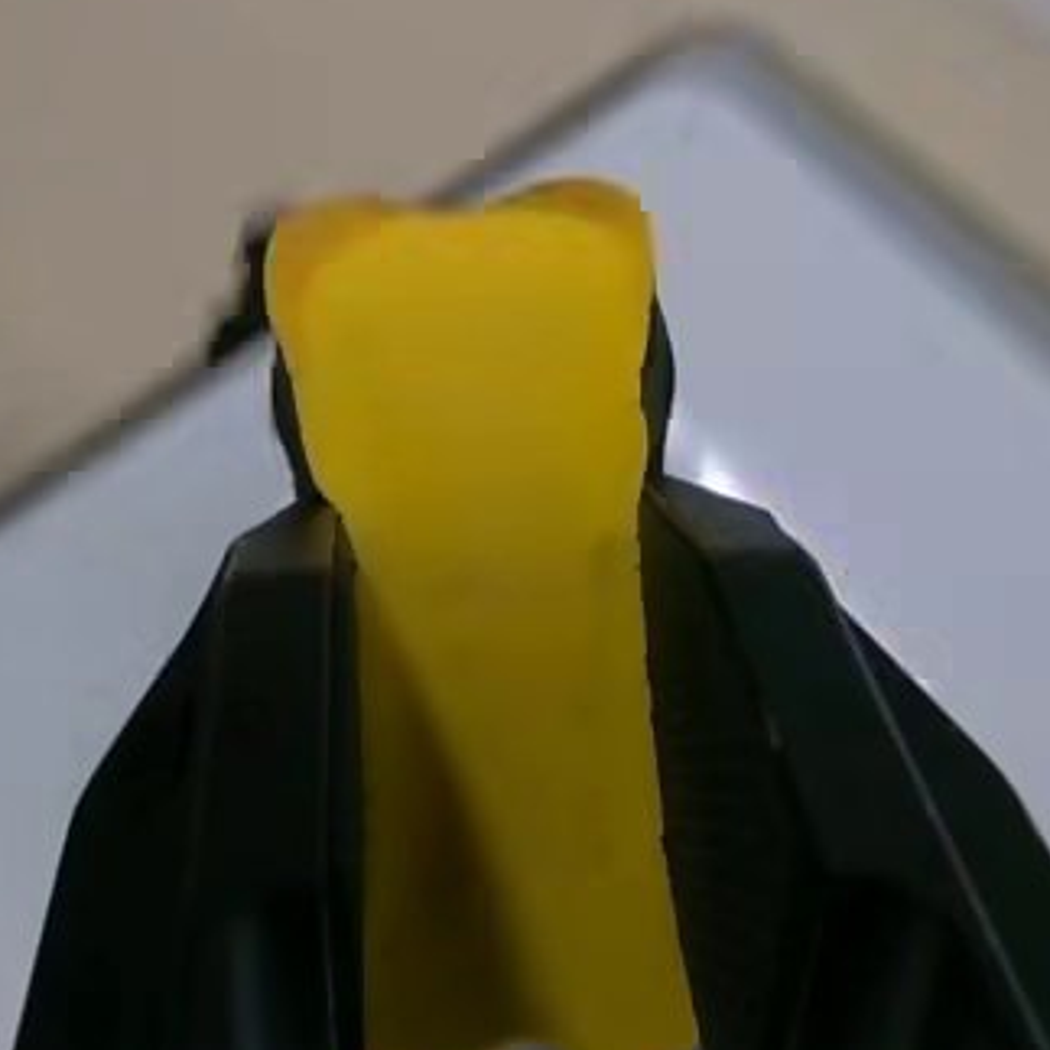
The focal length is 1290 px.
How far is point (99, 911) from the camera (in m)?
0.064
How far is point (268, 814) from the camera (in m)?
0.065
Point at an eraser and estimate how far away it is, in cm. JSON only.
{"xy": [479, 583], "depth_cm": 9.3}
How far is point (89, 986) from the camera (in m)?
0.062
